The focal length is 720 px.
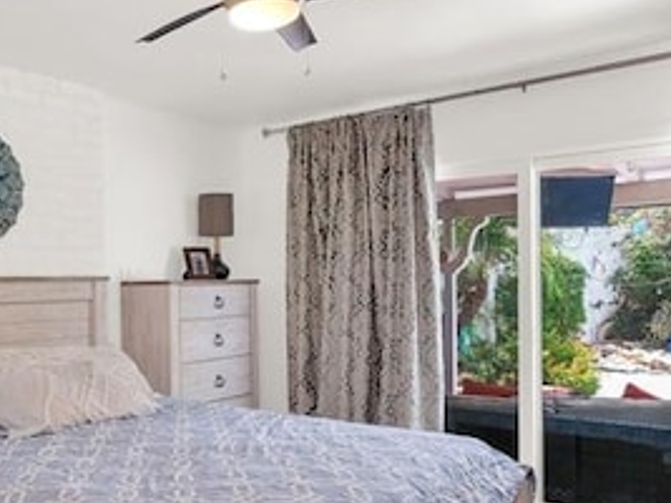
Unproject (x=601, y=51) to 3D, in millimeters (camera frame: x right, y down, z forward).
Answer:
(1186, -932, 3907)

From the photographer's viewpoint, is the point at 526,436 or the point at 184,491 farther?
the point at 526,436

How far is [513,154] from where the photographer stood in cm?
429

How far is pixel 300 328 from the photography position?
465 cm

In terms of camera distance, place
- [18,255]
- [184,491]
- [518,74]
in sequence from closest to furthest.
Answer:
[184,491]
[18,255]
[518,74]

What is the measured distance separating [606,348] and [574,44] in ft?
5.10

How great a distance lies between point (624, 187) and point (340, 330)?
162cm

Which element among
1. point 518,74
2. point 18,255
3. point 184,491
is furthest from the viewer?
point 518,74

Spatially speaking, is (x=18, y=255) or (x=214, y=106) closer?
(x=18, y=255)

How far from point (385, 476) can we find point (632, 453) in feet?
7.80

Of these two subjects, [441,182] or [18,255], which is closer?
[18,255]

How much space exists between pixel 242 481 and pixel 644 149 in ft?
9.19

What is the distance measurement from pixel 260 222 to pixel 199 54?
1702 mm

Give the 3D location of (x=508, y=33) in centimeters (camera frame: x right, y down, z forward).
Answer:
(70, -94, 350)

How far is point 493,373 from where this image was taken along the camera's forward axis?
14.6ft

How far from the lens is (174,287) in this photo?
396 cm

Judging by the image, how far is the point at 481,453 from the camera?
2583 millimetres

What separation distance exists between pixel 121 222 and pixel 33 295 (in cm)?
90

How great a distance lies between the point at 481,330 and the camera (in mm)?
4488

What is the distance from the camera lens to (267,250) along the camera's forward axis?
494 cm

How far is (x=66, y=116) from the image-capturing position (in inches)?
149

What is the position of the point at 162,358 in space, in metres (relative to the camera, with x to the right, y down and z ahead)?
(-0.97, 0.60, 3.90)

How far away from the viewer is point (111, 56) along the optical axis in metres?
3.38
